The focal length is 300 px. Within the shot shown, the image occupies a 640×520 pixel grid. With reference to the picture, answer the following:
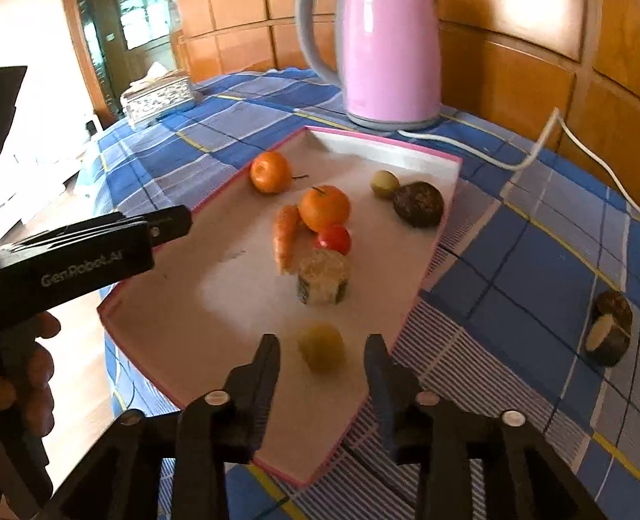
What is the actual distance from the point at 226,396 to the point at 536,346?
0.665 ft

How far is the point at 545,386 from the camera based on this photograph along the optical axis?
0.469 ft

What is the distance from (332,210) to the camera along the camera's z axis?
21.9 centimetres

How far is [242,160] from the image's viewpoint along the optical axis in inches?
13.94

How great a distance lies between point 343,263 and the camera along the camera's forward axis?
0.621 ft

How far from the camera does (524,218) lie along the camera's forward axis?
24.8 centimetres

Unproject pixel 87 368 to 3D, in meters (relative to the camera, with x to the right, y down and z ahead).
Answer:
(-0.813, 0.376, 0.743)

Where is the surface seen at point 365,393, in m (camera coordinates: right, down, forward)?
(0.026, 0.075, 0.155)

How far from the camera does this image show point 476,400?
14.6cm

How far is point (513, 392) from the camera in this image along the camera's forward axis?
14.5 centimetres

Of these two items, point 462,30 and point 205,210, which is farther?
point 462,30

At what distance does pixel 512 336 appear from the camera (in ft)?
0.560

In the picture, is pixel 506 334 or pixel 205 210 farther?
pixel 205 210

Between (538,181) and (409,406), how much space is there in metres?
0.356

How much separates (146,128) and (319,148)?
0.475m

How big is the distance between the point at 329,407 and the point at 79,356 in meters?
1.111

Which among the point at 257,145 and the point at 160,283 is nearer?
the point at 160,283
